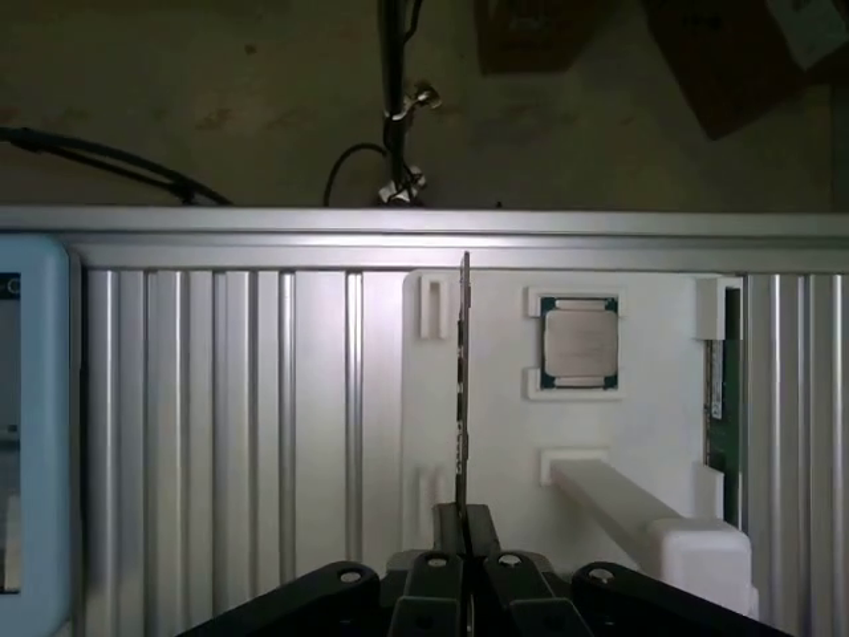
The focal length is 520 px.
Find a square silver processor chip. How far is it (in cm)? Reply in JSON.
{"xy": [579, 325], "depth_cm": 28.9}
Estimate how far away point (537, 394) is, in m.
0.291
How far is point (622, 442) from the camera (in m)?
0.301
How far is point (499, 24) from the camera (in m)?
0.999
